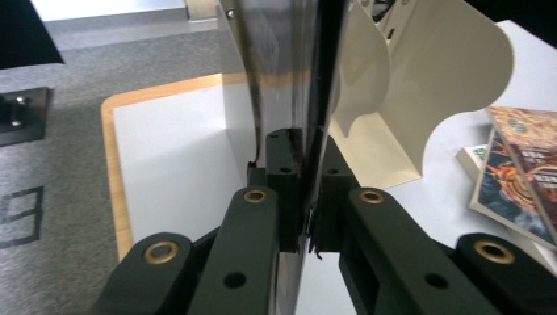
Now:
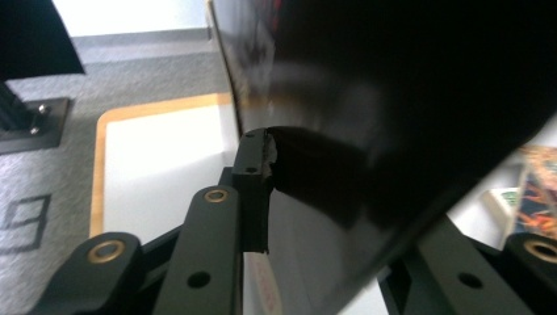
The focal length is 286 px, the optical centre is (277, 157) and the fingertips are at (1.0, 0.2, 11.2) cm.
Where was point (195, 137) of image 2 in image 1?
[197, 117]
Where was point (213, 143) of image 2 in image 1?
[215, 122]
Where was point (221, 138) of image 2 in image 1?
[223, 117]
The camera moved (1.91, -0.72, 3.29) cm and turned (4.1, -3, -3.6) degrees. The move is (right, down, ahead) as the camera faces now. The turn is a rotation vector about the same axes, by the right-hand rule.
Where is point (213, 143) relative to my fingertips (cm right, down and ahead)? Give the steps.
Match in image 1: (215, 122)
Lens distortion: small
With the camera's turn undone = (215, 122) rotated by (-4.1, 3, 3.6) degrees = (233, 140)
Shift in x = 233 − 213 = 20 px
Pixels from centre = 233 − 277 = -44 px
Depth = (focal length × move right − pixels from centre × move ahead) ÷ shift = (286 × 1.91 − (-44) × 3.29) ÷ 20 = (546.26 − (-144.76)) ÷ 20 = 691.02 ÷ 20 = 34.6 cm
Right of the camera = (x − centre x) × depth ÷ focal length = (213 − 277) × 34.6 ÷ 286 = -7.7 cm
Down from the camera = (y − centre y) × depth ÷ focal length = (143 − 157) × 34.6 ÷ 286 = -1.7 cm
From the fingertips = (right, down, depth) − fingertips = (-7.7, -1.7, 34.6) − (1.0, 0.2, 11.2) = (-8.7, -1.9, 23.4) cm
Between the fingers? no
